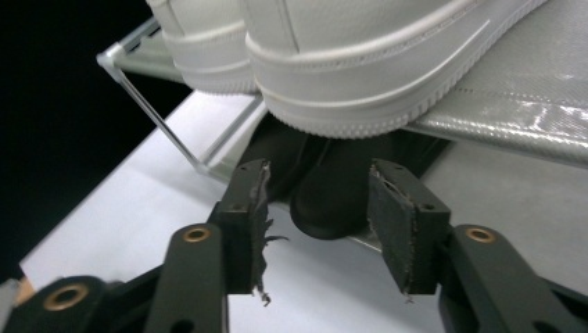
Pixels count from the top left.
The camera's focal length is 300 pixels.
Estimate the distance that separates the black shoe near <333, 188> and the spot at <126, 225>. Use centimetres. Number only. 30.5
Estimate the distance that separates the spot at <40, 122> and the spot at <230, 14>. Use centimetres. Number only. 111.6
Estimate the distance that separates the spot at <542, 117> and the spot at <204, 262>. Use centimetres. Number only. 12.4
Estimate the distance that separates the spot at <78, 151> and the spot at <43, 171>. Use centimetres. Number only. 11.6
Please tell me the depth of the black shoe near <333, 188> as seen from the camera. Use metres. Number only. 0.306
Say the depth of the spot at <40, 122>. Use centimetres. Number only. 95.0
